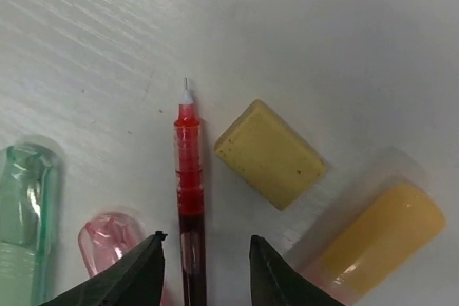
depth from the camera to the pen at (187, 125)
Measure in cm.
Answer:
13.8 cm
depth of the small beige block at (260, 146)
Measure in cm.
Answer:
13.5 cm
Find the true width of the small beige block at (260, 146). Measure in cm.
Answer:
2.2 cm
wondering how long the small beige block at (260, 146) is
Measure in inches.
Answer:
1.3 in
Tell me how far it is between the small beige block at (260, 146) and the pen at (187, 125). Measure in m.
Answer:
0.025 m
